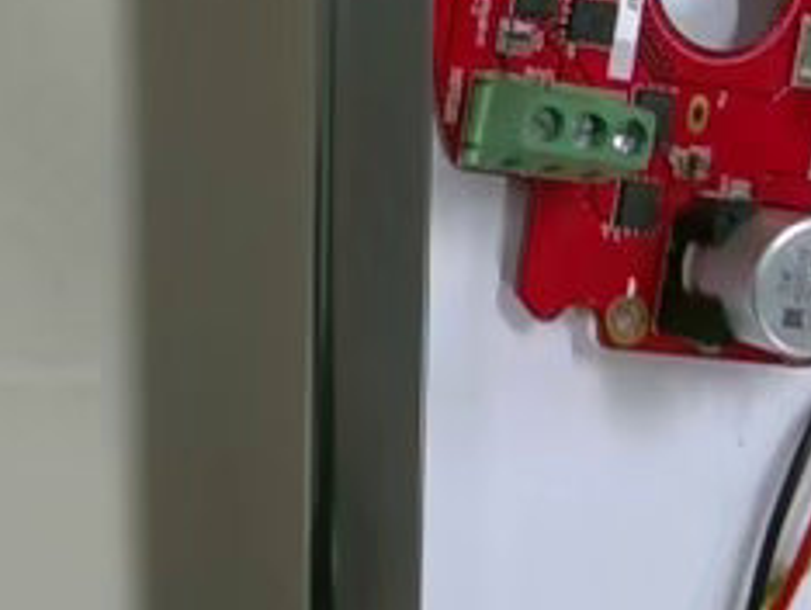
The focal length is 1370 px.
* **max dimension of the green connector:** 1.9 centimetres
